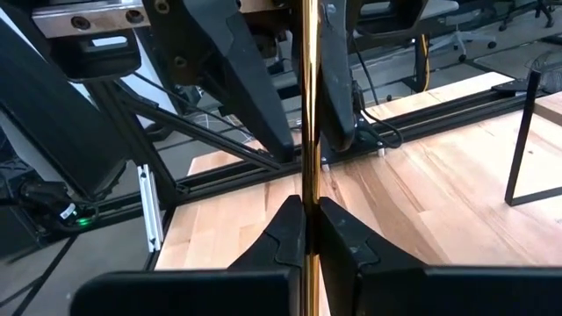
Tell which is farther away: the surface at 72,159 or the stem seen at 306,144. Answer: The surface at 72,159.
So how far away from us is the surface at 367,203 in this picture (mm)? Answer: 436 millimetres.
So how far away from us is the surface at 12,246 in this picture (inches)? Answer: 82.4 inches.
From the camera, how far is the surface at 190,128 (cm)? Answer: 48.5 centimetres.
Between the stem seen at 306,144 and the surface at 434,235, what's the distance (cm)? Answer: 33.8 centimetres.
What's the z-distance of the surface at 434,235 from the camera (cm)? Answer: 35.9 centimetres.
